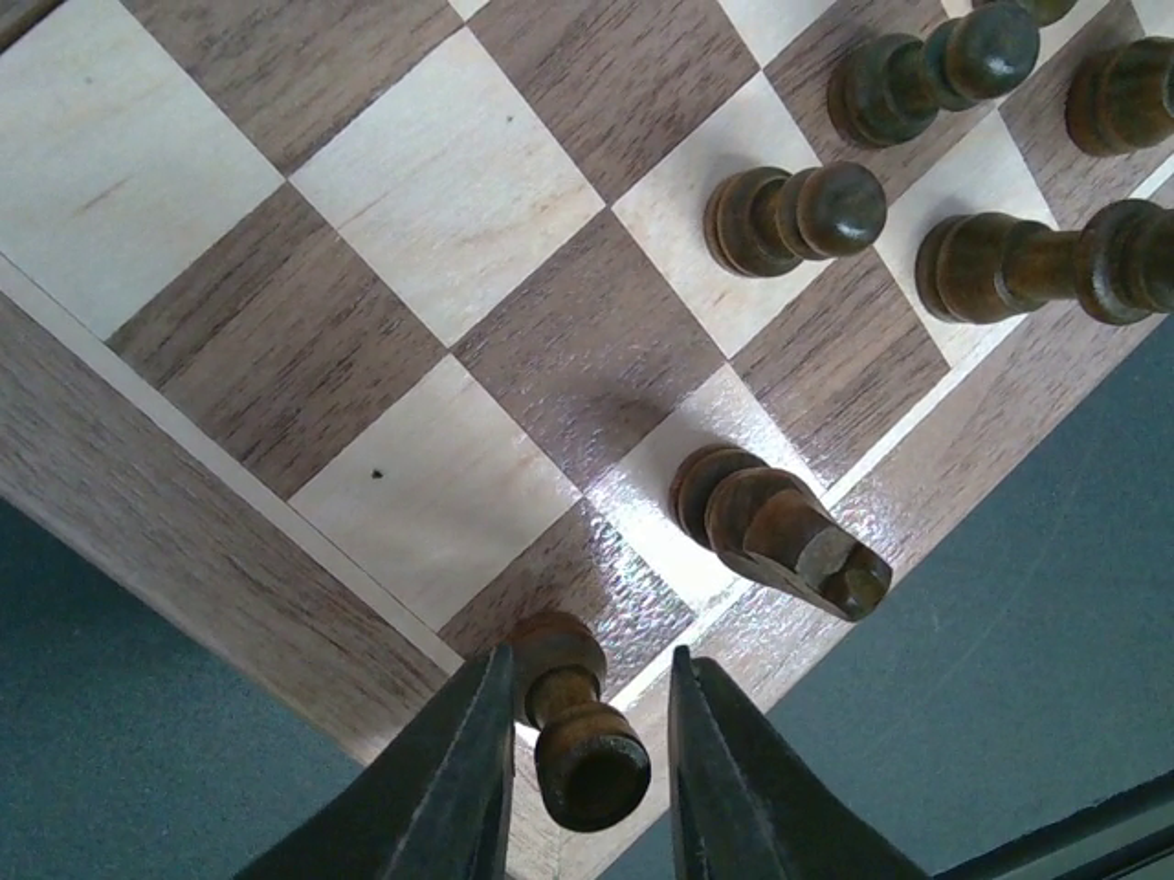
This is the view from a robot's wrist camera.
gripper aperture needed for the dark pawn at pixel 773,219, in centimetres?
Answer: 1.1 cm.
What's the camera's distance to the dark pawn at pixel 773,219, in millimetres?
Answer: 94 mm.
